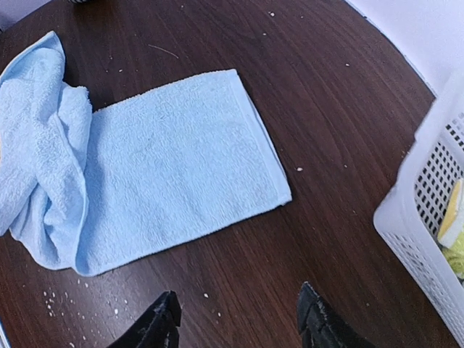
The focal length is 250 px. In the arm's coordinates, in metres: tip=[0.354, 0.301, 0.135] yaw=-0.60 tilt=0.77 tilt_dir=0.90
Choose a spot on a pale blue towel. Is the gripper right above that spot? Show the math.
Pale blue towel: at (177, 161)
Where the gripper would land: (231, 281)
Error right in the image ≈ -0.051 m
Error up in the image ≈ 0.114 m
Image right, in the arm's axes = (cos(yaw), sin(yaw)) = (cos(-0.60), sin(-0.60)) = (0.825, -0.565)
Image up, in the arm's axes = (-sin(yaw), cos(yaw)) = (0.565, 0.825)
Move = error right × image right + error up × image up = -0.051 × (0.825, -0.565) + 0.114 × (0.565, 0.825) = (0.022, 0.123) m
Target = tip + move = (0.354, 0.301) + (0.022, 0.123) = (0.376, 0.424) m
Length of the move = √(0.022² + 0.123²) = 0.125 m
Lined up (within 0.02 m)? 0.125 ≥ 0.02, so no
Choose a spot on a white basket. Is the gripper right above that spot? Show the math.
White basket: at (408, 217)
Where the gripper would land: (231, 281)
Error right in the image ≈ 0.105 m
Error up in the image ≈ 0.034 m
Image right, in the arm's axes = (cos(yaw), sin(yaw)) = (cos(-0.60), sin(-0.60)) = (0.825, -0.565)
Image up, in the arm's axes = (-sin(yaw), cos(yaw)) = (0.565, 0.825)
Move = error right × image right + error up × image up = 0.105 × (0.825, -0.565) + 0.034 × (0.565, 0.825) = (0.106, -0.031) m
Target = tip + move = (0.354, 0.301) + (0.106, -0.031) = (0.460, 0.270) m
Length of the move = √(0.106² + (-0.031)²) = 0.110 m
Lined up (within 0.02 m)? 0.110 ≥ 0.02, so no
